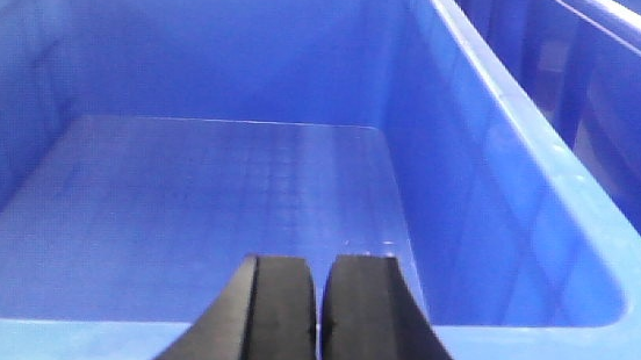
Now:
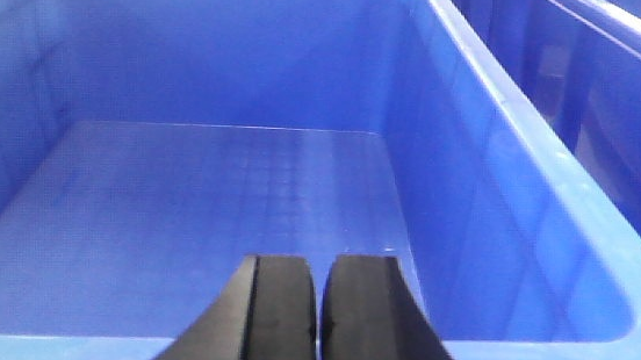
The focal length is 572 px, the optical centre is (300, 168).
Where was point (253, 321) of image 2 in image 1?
on the gripper
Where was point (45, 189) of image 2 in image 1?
[48, 183]
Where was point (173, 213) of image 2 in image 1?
[175, 206]
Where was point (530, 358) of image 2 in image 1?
[523, 342]
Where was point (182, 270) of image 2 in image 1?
[184, 262]
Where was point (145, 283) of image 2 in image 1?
[147, 276]
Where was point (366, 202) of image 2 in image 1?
[366, 196]
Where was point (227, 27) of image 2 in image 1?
[227, 22]
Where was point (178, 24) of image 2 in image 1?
[179, 20]
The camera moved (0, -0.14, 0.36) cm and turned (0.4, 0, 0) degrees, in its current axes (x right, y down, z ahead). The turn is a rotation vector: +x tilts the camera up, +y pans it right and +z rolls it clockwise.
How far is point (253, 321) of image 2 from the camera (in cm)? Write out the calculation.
In image 1: it moves with the camera, so can't triangulate
Depth by eye ≈ 9.5 cm
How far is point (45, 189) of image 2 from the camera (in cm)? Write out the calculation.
In image 1: (48, 183)
Lens distortion: small
Without the rotation = (48, 183) rotated by (-0.4, 0, 0) degrees = (48, 187)
Shift in x = 48 - 45 = 3 px, too small to triangulate
Depth by eye ≈ 44.0 cm
